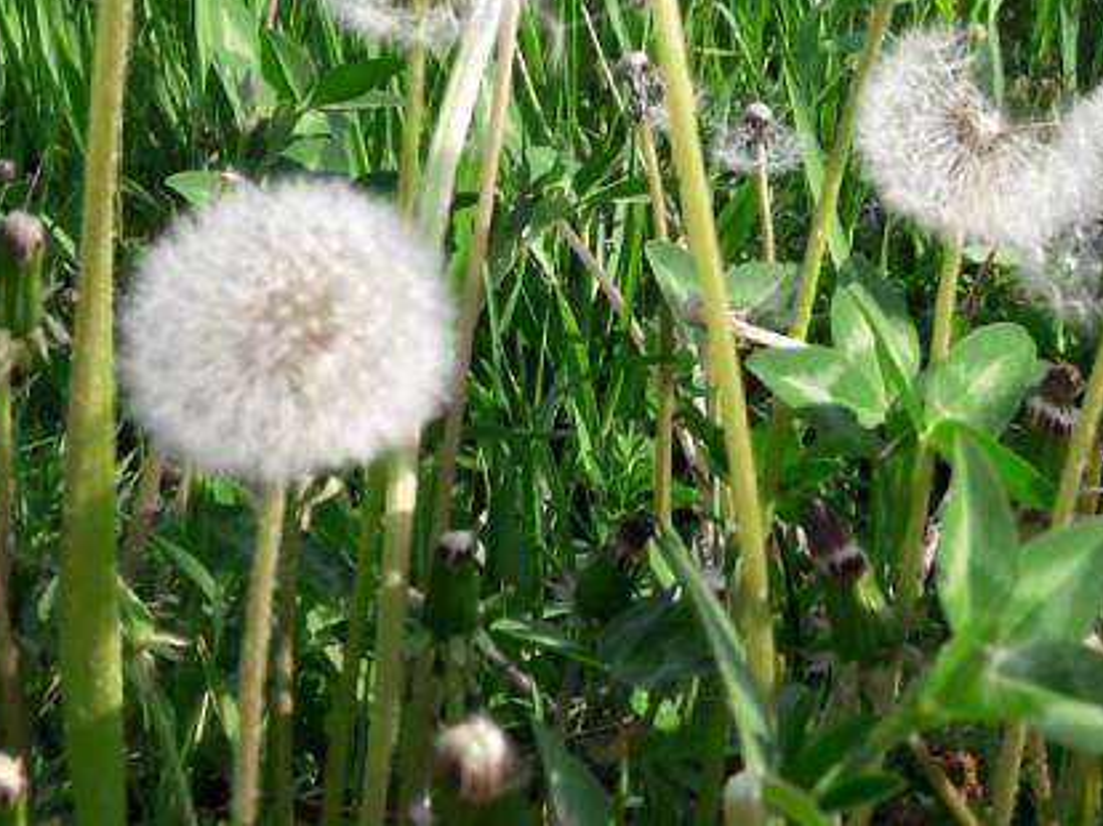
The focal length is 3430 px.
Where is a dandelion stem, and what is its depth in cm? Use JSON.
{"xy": [97, 401], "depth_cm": 50.5}
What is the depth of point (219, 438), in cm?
47.8
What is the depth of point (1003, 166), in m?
0.614
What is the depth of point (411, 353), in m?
0.489
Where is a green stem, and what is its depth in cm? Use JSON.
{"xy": [712, 297], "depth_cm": 51.4}
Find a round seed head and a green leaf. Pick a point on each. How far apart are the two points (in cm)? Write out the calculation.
Round seed head: pixel (286, 334), depth: about 48.1 cm
Green leaf: pixel (1069, 699), depth: about 46.2 cm
Gap in the image plane: about 11.8 cm
Depth gap = 48.1 - 46.2 = 1.9 cm
Total distance = sqrt(gap in the image plane^2 + depth gap^2) = sqrt(11.8^2 + 1.9^2) = 12.0 cm
